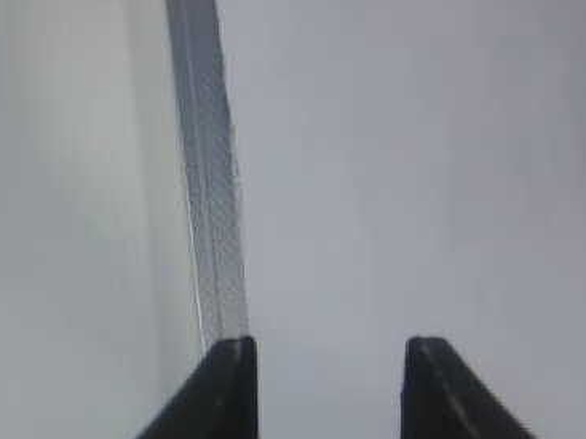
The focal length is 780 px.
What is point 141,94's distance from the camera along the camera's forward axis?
31.8 cm

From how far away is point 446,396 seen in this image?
0.096 m

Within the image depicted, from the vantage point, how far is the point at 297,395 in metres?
0.327

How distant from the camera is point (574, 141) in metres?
0.327

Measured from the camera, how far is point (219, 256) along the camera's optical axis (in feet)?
1.062

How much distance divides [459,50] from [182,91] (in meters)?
0.115

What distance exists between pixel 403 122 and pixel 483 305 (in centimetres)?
8.4

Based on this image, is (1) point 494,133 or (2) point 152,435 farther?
(1) point 494,133

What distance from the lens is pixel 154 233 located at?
1.056 ft

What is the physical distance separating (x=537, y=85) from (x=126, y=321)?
19.6 centimetres

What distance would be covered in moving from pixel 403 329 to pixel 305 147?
8.6 cm

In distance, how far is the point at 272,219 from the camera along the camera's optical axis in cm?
32.3

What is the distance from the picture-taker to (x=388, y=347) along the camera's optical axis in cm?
32.9

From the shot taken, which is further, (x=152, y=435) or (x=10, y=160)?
(x=10, y=160)

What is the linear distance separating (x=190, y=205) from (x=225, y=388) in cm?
22.7

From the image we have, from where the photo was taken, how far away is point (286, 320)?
32.5 centimetres

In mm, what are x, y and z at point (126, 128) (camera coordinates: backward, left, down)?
(-319, 67, -37)

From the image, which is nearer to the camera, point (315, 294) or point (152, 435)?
point (152, 435)

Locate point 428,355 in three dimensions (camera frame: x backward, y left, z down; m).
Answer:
(-0.108, -0.019, 0.019)

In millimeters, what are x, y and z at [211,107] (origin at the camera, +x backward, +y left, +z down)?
(-319, 33, -46)

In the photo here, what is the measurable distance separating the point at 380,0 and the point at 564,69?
8.2 centimetres
